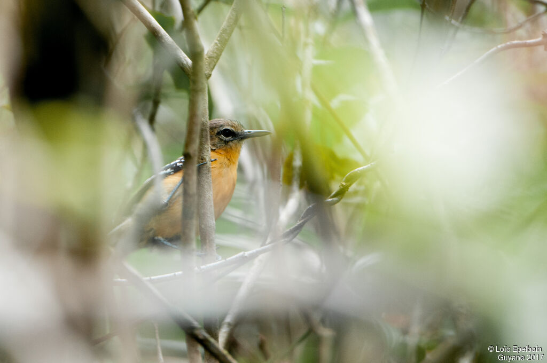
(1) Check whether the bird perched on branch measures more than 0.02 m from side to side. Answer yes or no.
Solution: Yes.
